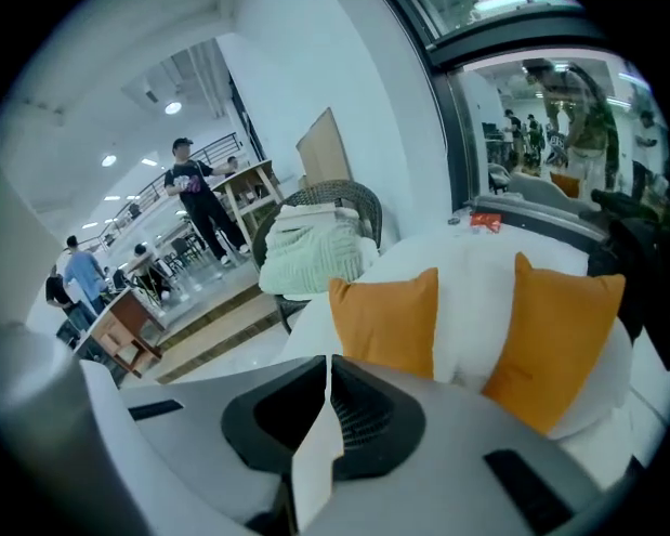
I'm trying to figure out if the white armchair at (472, 279) or point (208, 356) is closer to the camera. Which? Format: JSON
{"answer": "white armchair at (472, 279)"}
I'm trying to figure out if point (255, 154) or point (220, 313) is closer to the camera. Which? Format: JSON
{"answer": "point (220, 313)"}
I'm trying to figure out if point (306, 134) or point (300, 145) is closer to the camera. Which? Format: JSON
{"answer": "point (306, 134)"}
